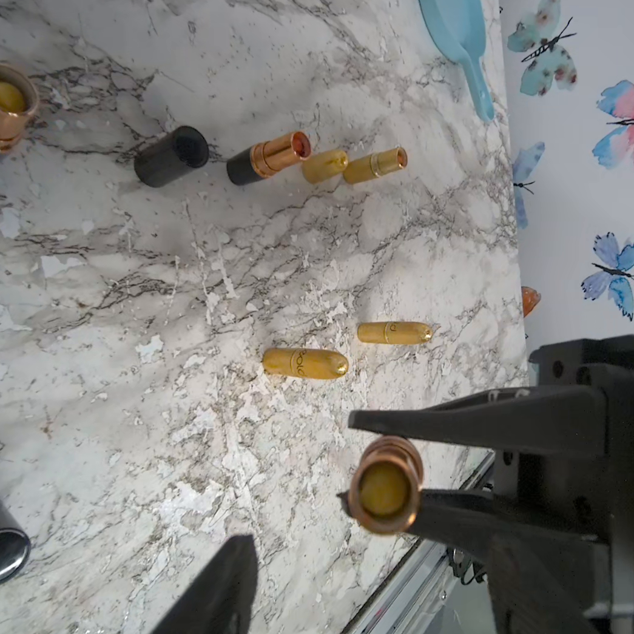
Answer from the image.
### For alignment with the gold lipstick at (x=383, y=163), would you move the gripper left or right?
I'm going with right.

### If the gripper moves 19 cm in the direction it points, is it still short of the gold lipstick at (x=383, y=163), or not? Yes or no?
yes

### Would you need to slide right to line up with the gold tube at (x=294, y=363)? Yes or no?
no

### How far in front of the tool tip does the gold tube at (x=294, y=363) sit along the gripper's axis, ignoring sideways offset?
Approximately 16.9 cm.

### For the hand to aim right at the gold lipstick at (x=383, y=163), up or down according to its camera?
Needs to go up.

